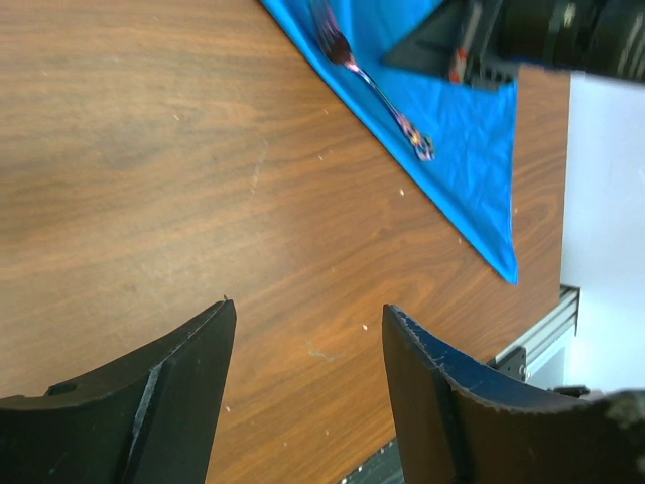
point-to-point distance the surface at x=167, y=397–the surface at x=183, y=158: 21 centimeters
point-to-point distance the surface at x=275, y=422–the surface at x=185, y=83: 28 centimeters
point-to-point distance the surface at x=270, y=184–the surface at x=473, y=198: 27 centimeters
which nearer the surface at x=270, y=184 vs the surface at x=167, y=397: The surface at x=167, y=397
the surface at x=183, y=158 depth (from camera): 26 centimeters
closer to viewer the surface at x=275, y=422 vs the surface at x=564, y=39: The surface at x=564, y=39
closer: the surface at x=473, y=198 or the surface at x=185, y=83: The surface at x=185, y=83
